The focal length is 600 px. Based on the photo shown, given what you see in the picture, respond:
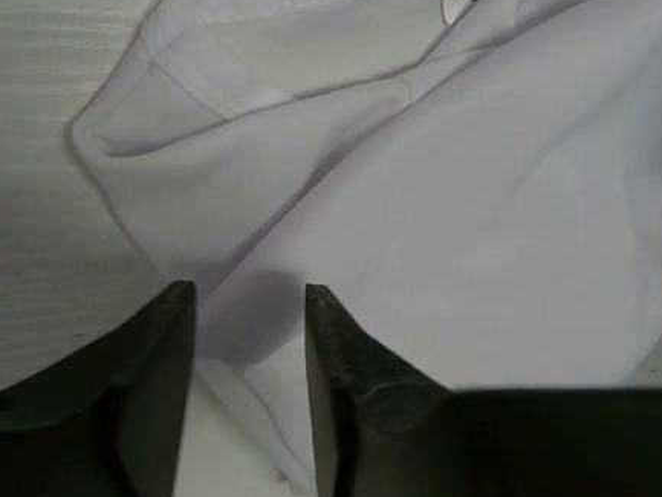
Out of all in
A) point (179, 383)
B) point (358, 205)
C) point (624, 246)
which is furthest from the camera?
point (624, 246)

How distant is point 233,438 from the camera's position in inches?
8.65

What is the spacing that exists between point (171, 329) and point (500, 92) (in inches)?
4.67

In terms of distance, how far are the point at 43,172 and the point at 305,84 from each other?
0.07 metres

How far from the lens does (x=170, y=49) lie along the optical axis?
145mm

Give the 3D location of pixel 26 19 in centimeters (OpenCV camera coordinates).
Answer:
(-6.8, -5.1, 12.5)

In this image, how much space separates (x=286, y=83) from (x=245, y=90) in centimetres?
1.3

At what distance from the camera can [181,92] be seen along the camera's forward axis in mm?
152

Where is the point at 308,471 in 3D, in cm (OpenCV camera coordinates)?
(-0.9, 8.4, 22.9)

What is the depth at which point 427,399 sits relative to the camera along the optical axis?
3.14 inches

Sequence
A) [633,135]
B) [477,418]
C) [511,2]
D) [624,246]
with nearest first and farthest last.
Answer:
[477,418]
[511,2]
[633,135]
[624,246]

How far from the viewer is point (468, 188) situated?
189mm

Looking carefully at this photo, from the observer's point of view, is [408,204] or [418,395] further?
[408,204]

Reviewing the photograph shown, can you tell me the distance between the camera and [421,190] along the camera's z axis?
18.0 cm

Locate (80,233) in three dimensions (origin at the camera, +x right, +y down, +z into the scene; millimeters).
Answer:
(-67, -4, 155)

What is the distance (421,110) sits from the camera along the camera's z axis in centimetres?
17.1

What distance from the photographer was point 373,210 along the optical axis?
175mm

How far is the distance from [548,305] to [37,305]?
18.3cm

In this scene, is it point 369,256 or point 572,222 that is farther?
point 572,222

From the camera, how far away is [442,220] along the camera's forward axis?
19.1 cm

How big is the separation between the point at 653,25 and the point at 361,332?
14.7 cm

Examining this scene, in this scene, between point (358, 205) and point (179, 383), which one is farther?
point (358, 205)

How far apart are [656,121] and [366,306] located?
12.0 cm
